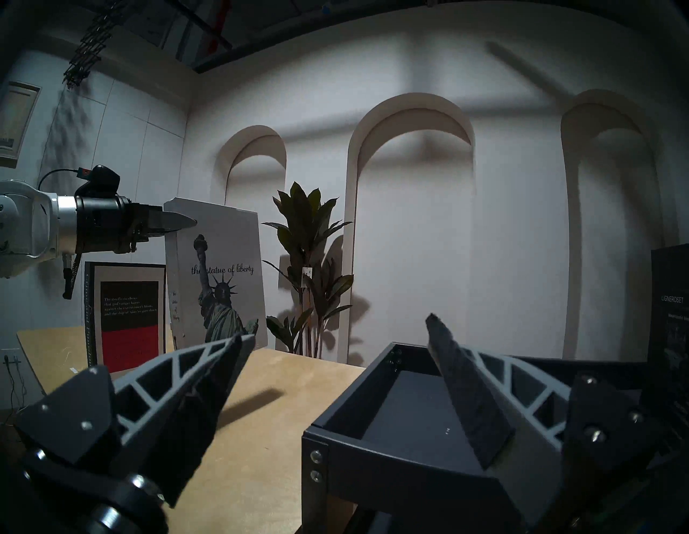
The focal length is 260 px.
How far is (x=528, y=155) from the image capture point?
4.298ft

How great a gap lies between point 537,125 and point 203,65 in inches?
119.18

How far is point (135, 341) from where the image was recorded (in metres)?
0.516

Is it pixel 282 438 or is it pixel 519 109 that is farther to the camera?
pixel 519 109

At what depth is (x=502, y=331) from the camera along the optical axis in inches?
52.85

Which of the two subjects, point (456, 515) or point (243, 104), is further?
point (243, 104)

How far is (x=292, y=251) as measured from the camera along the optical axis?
1628 millimetres

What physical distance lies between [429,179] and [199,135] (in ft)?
6.917

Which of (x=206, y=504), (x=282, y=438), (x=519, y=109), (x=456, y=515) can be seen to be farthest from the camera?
(x=519, y=109)

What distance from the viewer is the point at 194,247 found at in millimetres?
403

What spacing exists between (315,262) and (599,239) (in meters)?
1.776

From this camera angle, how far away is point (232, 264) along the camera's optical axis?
463 millimetres

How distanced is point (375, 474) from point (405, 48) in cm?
222.7

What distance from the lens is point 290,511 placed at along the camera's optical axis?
25.5 centimetres

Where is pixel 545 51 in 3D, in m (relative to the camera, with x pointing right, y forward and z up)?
(1.293, 1.239, 1.371)

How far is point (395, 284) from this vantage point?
1768mm

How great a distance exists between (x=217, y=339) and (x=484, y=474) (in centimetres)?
41.1

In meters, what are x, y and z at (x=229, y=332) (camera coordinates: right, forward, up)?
(-0.195, 0.450, -0.113)

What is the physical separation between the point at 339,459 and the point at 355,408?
10.4 cm

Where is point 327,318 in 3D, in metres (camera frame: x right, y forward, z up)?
(-0.087, 1.743, -0.338)

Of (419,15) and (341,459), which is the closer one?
(341,459)

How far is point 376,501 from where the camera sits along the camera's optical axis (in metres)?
0.192

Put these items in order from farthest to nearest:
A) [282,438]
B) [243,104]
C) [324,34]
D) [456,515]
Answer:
[243,104]
[324,34]
[282,438]
[456,515]
